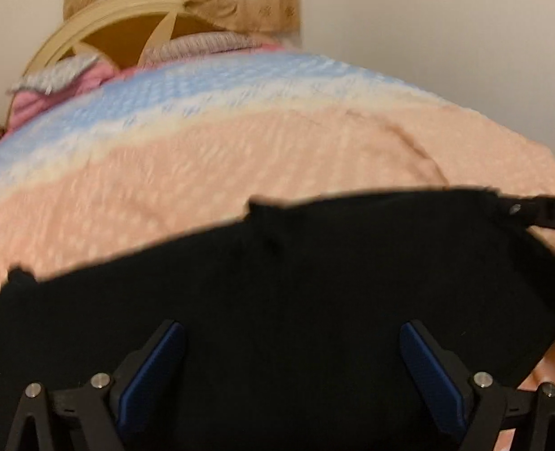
The distance of the spot at <239, 59> from the bedspread at pixel <218, 173> is about 89 centimetres.
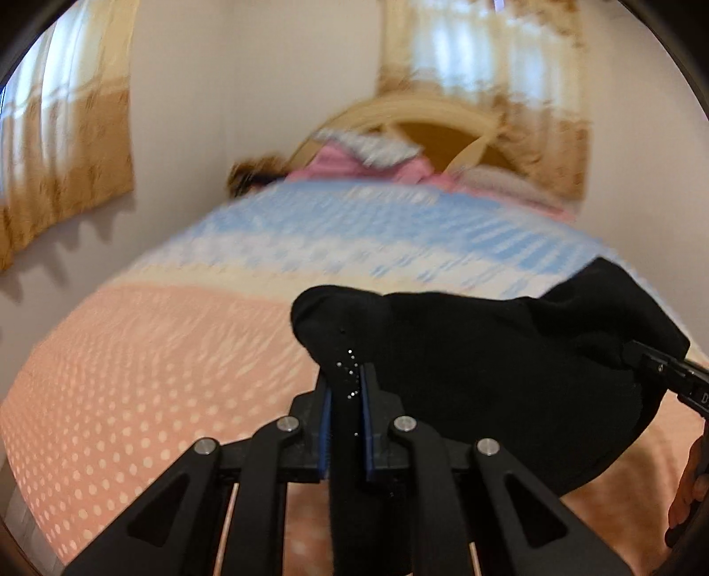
The distance of the single bed at pixel <155, 355> from the spot at <443, 81> is about 189 centimetres.
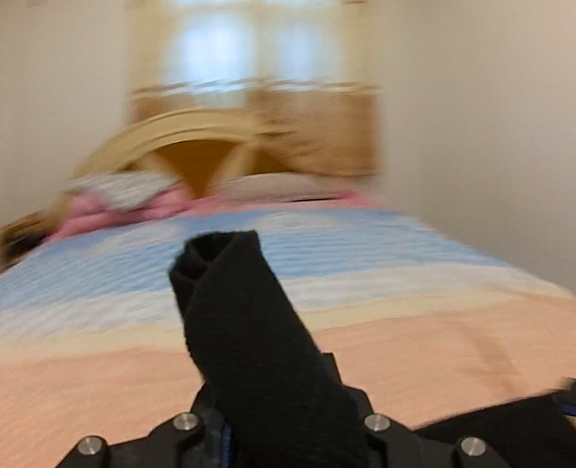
The distance of the spot at <468, 335> from the spot at <365, 156> is about 173 centimetres.
